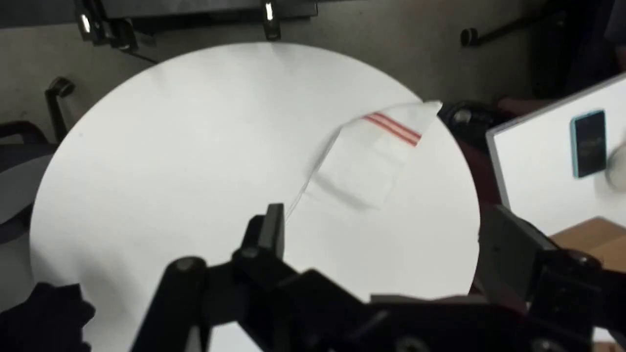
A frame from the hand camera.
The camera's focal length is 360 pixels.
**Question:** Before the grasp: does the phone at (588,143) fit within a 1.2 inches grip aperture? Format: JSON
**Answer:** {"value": false}

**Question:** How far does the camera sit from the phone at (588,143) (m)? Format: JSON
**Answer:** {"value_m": 0.730}

